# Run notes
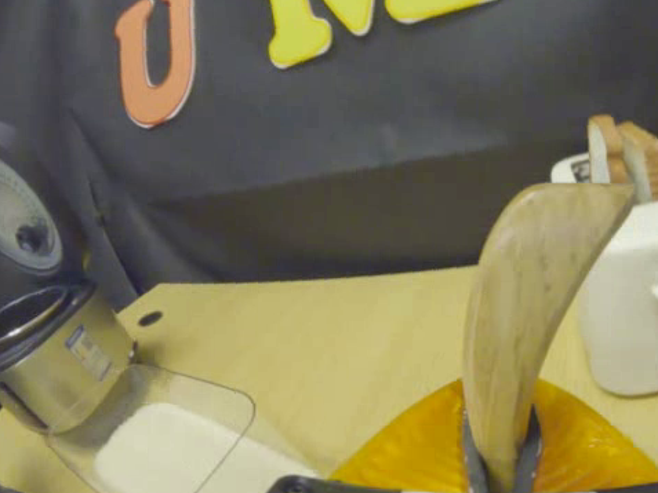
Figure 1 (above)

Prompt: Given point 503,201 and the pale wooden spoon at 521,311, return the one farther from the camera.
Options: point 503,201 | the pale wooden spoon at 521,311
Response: point 503,201

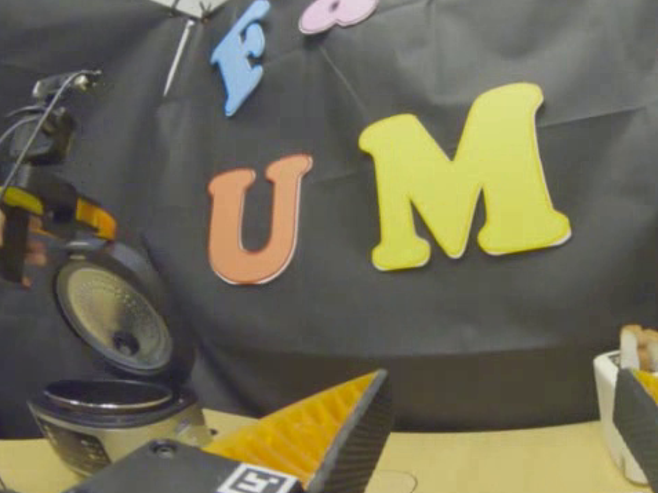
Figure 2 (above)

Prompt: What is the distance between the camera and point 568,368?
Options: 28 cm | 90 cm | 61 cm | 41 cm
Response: 61 cm

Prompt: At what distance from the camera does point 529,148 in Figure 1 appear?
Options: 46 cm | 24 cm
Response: 46 cm

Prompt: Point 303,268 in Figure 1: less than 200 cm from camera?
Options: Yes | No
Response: Yes

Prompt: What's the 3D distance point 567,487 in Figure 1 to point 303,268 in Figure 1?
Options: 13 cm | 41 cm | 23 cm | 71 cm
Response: 71 cm

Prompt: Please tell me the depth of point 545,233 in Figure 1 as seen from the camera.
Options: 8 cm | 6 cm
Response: 8 cm

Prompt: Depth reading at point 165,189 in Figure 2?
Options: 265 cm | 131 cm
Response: 131 cm

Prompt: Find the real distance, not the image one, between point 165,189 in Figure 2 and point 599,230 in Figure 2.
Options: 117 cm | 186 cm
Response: 117 cm

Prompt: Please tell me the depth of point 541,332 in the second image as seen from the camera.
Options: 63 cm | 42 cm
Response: 63 cm

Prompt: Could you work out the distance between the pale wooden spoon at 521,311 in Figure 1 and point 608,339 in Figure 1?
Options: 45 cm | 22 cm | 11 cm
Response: 22 cm

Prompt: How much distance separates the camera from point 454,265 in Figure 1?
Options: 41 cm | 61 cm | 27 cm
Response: 61 cm

